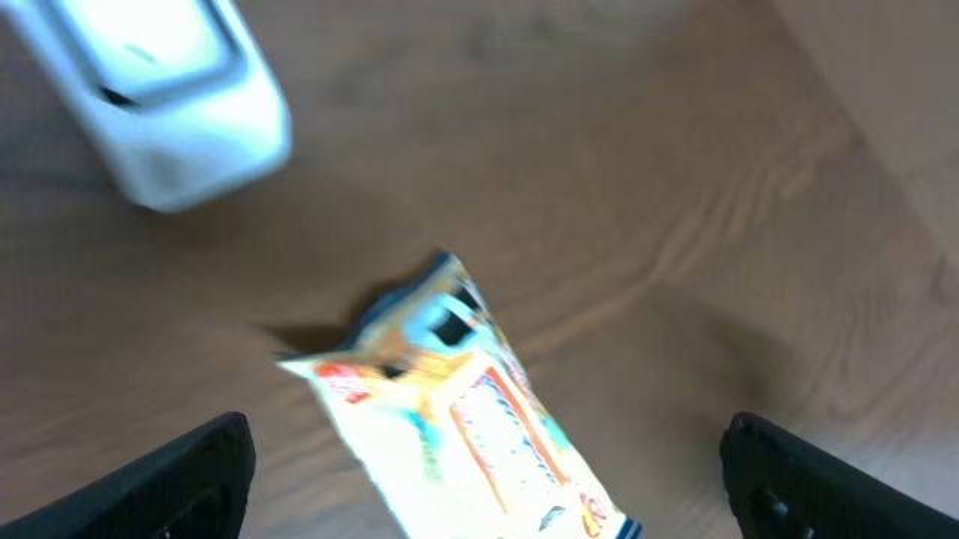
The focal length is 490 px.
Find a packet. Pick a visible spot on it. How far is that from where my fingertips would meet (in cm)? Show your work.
Where the fingertips would meet: at (478, 442), depth: about 9.5 cm
Packet: at (477, 470), depth: about 25.8 cm
Forward = object depth - fingertip depth = 25.8 - 9.5 = 16.3 cm
Right of the fingertips: about -0.2 cm
Down from the fingertips: about 7.3 cm
Straight-line distance = sqrt(forward^2 + right^2 + down^2) = sqrt(16.3^2 + (-0.2)^2 + 7.3^2) = 17.9 cm
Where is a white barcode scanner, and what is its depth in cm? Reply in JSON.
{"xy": [155, 66], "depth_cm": 23.3}
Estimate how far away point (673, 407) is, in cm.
38.3
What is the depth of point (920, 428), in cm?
51.3
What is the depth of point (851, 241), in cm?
57.9
